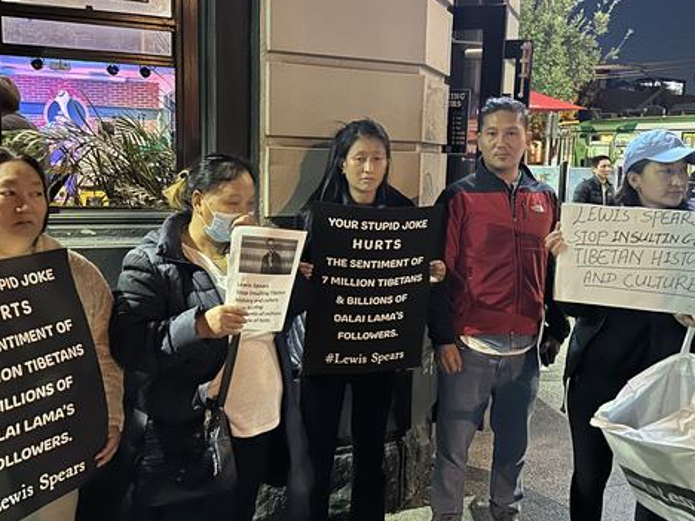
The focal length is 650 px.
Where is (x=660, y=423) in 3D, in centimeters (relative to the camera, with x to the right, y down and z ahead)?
(113, 59, 233)

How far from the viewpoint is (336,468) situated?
3.73 meters

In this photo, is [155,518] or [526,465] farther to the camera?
[526,465]

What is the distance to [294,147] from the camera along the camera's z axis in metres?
3.54

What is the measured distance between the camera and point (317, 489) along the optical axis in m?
2.93

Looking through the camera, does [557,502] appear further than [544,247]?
Yes

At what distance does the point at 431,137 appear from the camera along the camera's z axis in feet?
13.0

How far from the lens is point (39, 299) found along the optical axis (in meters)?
2.05

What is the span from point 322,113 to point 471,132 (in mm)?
1565

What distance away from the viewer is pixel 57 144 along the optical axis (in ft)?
11.2

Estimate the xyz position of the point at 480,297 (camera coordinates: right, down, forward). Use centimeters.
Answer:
(63, 17, 306)

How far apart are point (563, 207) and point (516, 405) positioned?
110cm

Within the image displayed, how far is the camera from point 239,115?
3.46 meters

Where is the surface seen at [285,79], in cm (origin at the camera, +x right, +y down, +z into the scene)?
(-32, -96, 346)

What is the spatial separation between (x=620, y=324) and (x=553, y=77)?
70.1ft

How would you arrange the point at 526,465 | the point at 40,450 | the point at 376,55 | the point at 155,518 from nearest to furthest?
the point at 40,450 → the point at 155,518 → the point at 376,55 → the point at 526,465

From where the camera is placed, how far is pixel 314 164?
359 centimetres

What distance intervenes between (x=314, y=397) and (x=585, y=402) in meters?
1.17

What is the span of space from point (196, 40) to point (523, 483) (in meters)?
3.37

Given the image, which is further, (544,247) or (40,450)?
(544,247)

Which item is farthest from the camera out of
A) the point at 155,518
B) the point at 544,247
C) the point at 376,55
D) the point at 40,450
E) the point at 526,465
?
the point at 526,465

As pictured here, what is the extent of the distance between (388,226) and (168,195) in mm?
918

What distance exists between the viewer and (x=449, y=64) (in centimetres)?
420
